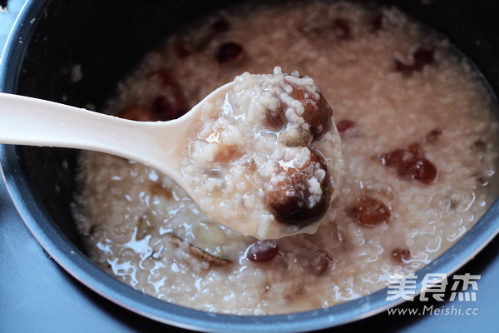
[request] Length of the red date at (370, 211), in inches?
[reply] Somewhere around 0.8 inches.
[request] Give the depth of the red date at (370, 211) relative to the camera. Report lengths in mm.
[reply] It's roughly 443 millimetres from the lens.
